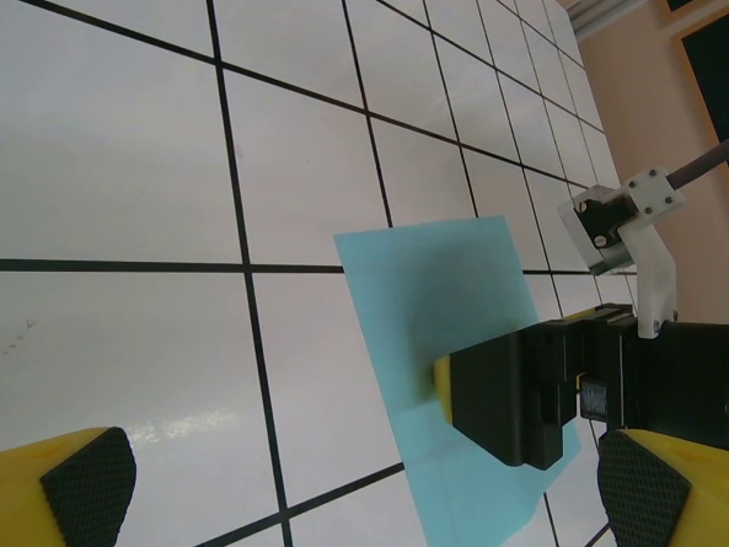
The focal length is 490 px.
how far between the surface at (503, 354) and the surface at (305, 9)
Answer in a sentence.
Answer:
The distance from the surface at (503, 354) to the surface at (305, 9) is 22.4 centimeters.
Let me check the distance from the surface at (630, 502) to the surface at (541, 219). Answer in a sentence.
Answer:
The estimated distance from the surface at (541, 219) to the surface at (630, 502) is 38.1 centimeters.
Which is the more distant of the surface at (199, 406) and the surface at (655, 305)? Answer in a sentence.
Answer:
Of the surface at (199, 406) and the surface at (655, 305), the camera is farther from the surface at (655, 305).
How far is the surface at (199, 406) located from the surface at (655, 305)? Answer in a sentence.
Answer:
The segment joining the surface at (199, 406) and the surface at (655, 305) has a length of 19.6 centimeters.
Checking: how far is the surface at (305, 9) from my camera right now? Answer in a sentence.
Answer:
Looking through the camera, the surface at (305, 9) is about 28.2 centimeters away.
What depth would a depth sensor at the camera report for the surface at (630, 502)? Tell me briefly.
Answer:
The surface at (630, 502) sits 8.5 centimeters from the camera.
